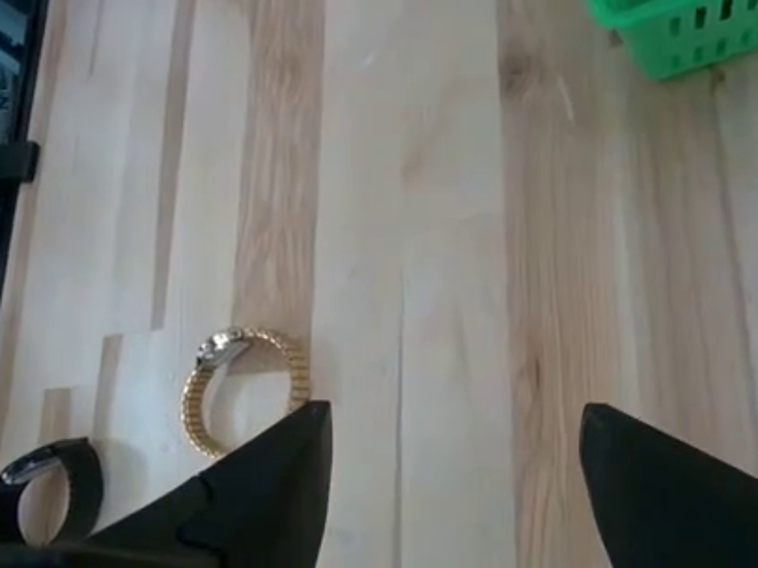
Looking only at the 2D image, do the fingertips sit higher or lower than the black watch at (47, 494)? higher
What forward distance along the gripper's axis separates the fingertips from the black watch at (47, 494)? 16.9 cm
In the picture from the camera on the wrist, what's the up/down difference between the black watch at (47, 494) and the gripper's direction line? 13.9 cm down
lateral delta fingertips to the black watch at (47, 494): 19.6 cm left
